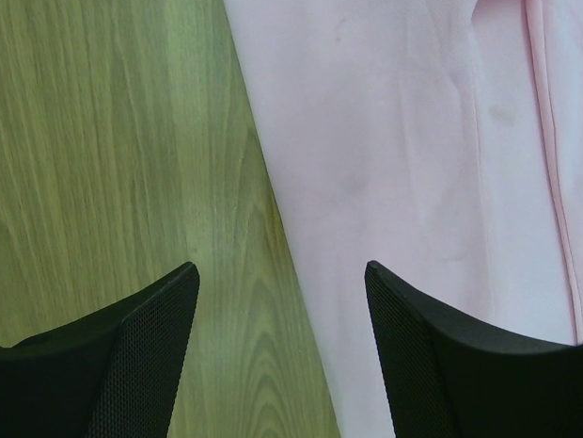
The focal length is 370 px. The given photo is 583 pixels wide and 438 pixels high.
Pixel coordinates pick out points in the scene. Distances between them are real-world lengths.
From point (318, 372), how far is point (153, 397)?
154mm

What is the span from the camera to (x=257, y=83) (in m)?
0.20

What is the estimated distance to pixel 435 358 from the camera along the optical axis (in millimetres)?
77

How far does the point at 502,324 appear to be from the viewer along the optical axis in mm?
221

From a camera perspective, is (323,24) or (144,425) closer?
(144,425)

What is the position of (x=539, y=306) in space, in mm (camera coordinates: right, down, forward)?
(150, 53, 220)

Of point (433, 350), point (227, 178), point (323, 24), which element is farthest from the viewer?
point (227, 178)

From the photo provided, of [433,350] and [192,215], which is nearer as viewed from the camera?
[433,350]

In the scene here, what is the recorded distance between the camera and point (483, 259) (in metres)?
0.21

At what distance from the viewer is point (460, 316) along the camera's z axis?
0.09m

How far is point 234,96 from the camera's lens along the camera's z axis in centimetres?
21.0

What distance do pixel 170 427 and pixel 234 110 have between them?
0.21m

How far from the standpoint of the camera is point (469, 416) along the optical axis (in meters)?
0.06

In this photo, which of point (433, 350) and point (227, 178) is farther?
point (227, 178)

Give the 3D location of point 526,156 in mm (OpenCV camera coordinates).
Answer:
(132, -35, 205)

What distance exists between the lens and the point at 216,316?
0.23m

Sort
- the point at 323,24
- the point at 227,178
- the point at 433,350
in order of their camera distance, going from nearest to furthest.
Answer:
the point at 433,350
the point at 323,24
the point at 227,178

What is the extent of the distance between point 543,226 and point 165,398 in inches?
8.50

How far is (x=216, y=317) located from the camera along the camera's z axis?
0.770ft

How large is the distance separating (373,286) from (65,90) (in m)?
0.20

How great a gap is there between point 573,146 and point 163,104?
232 millimetres

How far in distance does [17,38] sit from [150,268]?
15.2cm

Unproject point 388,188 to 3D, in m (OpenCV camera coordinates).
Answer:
(0.055, -0.017, 0.210)
